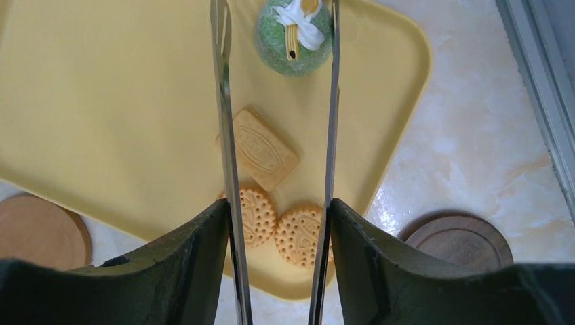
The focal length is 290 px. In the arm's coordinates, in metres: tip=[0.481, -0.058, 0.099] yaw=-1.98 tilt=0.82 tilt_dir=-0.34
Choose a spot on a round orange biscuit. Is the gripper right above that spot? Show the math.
Round orange biscuit: pixel (300, 221)
Where the gripper would land: (288, 186)
Error right in the picture ≈ 0.010 m
Error up in the picture ≈ -0.025 m
Picture right, in the arm's axes = (cos(yaw), sin(yaw)) = (cos(-1.98), sin(-1.98)) = (-0.398, -0.917)
Picture up, in the arm's axes = (-sin(yaw), cos(yaw)) = (0.917, -0.398)
Move = error right × picture right + error up × picture up = 0.010 × (-0.398, -0.917) + (-0.025) × (0.917, -0.398) = (-0.027, 0.001) m
Goal = tip + move = (0.481, -0.058) + (-0.027, 0.001) = (0.454, -0.057) m
Distance to move = √((-0.027)² + 0.001²) = 0.027 m
Lined up (within 0.02 m)? 0.027 ≥ 0.02, so no
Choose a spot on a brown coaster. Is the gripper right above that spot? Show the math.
Brown coaster: pixel (458, 237)
Where the gripper would land: (288, 186)
Error right in the picture ≈ 0.127 m
Error up in the picture ≈ -0.036 m
Picture right, in the arm's axes = (cos(yaw), sin(yaw)) = (cos(-1.98), sin(-1.98)) = (-0.398, -0.917)
Picture up, in the arm's axes = (-sin(yaw), cos(yaw)) = (0.917, -0.398)
Move = error right × picture right + error up × picture up = 0.127 × (-0.398, -0.917) + (-0.036) × (0.917, -0.398) = (-0.084, -0.102) m
Goal = tip + move = (0.481, -0.058) + (-0.084, -0.102) = (0.397, -0.160) m
Distance to move = √((-0.084)² + (-0.102)²) = 0.132 m
Lined up (within 0.02 m)? 0.132 ≥ 0.02, so no
